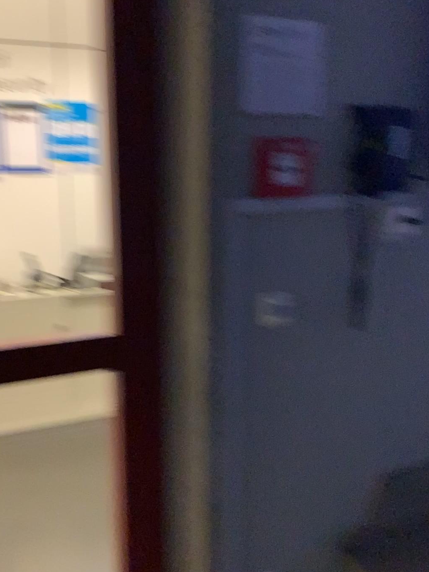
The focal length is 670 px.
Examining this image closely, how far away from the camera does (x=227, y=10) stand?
1.54m

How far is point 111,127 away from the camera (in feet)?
5.05

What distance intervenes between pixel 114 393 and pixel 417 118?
1087 mm

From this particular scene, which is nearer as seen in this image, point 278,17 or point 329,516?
point 278,17

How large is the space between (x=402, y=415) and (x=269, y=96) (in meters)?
1.06

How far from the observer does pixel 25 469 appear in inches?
125

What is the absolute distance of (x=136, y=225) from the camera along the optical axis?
1.59 meters

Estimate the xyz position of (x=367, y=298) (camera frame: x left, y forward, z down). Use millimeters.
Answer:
(-430, 1914, 37)

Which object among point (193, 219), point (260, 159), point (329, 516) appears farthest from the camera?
point (329, 516)

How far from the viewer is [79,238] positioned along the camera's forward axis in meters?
4.29

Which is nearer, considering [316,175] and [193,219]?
[193,219]

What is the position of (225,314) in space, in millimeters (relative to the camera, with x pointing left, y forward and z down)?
(-26, 1663, 71)

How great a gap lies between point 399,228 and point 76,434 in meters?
2.29

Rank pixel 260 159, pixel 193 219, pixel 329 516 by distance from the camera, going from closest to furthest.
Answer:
1. pixel 193 219
2. pixel 260 159
3. pixel 329 516

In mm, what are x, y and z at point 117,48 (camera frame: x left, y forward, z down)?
(215, 1502, -523)

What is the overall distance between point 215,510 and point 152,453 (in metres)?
0.23

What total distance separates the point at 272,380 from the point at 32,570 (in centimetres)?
130

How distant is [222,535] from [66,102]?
3.04 m

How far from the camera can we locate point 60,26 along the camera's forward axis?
3991mm

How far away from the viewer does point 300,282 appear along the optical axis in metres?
1.77

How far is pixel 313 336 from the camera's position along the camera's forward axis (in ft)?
6.03

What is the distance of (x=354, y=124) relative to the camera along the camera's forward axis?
175cm
